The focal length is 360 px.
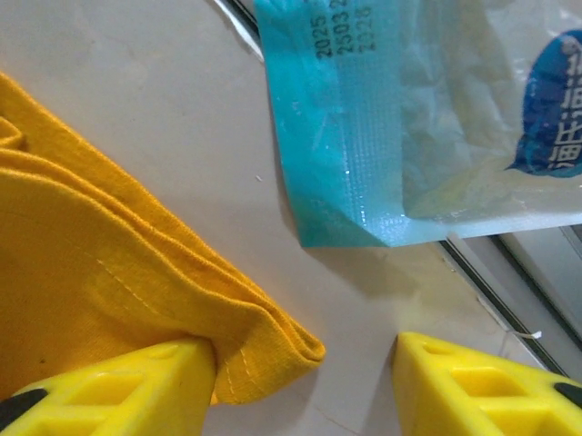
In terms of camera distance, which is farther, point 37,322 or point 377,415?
point 377,415

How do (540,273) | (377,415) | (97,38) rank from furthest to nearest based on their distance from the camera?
1. (377,415)
2. (540,273)
3. (97,38)

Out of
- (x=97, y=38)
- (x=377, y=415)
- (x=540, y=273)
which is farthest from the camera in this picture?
(x=377, y=415)

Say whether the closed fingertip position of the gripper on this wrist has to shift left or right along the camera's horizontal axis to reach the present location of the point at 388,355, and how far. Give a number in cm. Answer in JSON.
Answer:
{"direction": "right", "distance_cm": 2.3}

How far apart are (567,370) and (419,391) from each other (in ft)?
0.17

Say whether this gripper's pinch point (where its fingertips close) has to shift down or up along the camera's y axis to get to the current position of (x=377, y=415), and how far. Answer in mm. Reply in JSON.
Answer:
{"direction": "down", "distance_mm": 22}

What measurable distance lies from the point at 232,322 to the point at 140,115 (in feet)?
0.15

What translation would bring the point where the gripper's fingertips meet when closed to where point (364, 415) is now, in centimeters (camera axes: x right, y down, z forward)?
(1.9, 2.2, 0.8)

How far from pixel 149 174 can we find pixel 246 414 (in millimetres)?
73

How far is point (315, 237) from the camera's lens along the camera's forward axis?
7.3 centimetres

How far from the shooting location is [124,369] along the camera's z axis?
0.236ft

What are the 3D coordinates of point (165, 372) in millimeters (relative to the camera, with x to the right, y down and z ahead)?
(-25, 31, 70)

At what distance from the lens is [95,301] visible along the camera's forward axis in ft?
0.25

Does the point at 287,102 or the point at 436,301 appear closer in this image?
the point at 287,102

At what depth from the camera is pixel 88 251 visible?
70 millimetres

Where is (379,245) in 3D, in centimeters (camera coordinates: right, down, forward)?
(1.7, 0.5, 7.0)

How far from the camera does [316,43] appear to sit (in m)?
0.06

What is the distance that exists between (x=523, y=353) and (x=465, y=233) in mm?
49

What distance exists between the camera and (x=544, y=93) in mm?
52

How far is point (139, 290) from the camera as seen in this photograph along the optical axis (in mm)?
73

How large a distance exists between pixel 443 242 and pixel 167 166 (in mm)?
58

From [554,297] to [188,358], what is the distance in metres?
0.08

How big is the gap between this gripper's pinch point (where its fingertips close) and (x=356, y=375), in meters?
0.02

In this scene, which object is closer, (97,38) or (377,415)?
(97,38)

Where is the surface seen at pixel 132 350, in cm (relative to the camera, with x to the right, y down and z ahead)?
(-3.7, 3.1, 8.3)

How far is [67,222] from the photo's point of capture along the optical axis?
67mm

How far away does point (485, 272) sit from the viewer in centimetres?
7.8
